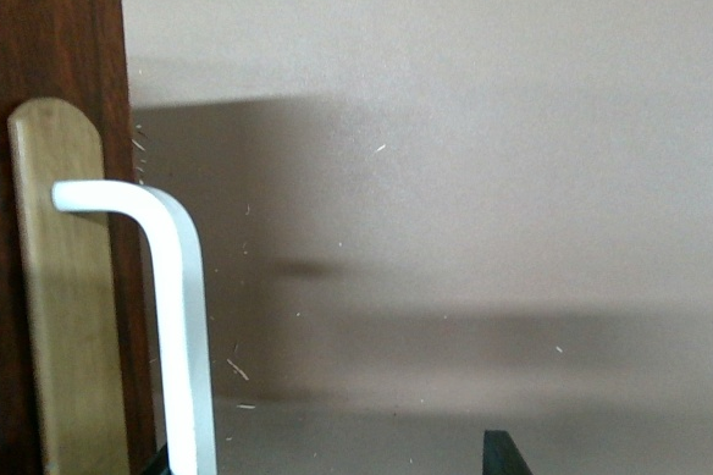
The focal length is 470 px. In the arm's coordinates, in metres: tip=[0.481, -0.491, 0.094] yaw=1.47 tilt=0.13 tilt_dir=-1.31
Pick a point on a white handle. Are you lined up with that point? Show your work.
White handle: pixel (165, 220)
Where the gripper would land: (379, 355)
Gap right in the picture ≈ -0.035 m
Gap up in the picture ≈ 0.080 m
Picture right, in the arm's axes = (cos(yaw), sin(yaw)) = (cos(1.47), sin(1.47)) = (0.101, 0.995)
Picture up, in the arm's axes = (-sin(yaw), cos(yaw)) = (-0.995, 0.101)
Move = gap right × picture right + gap up × picture up = -0.035 × (0.101, 0.995) + 0.080 × (-0.995, 0.101) = (-0.083, -0.027) m
Goal = tip + move = (0.481, -0.491) + (-0.083, -0.027) = (0.398, -0.518) m
Length of the move = √((-0.083)² + (-0.027)²) = 0.087 m
Lined up (within 0.02 m)? 0.087 ≥ 0.02, so no
